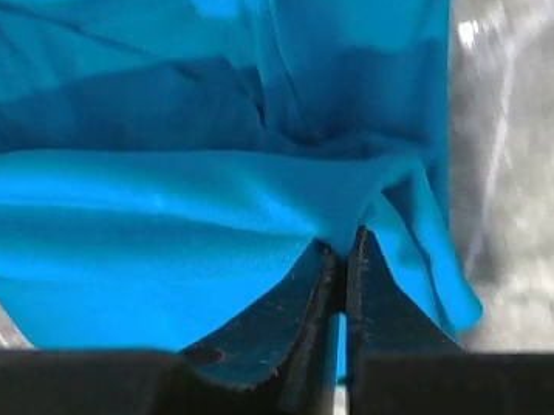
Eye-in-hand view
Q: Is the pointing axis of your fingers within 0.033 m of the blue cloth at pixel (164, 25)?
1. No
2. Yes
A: 1.
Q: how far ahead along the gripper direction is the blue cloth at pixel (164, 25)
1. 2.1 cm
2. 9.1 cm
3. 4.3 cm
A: 2.
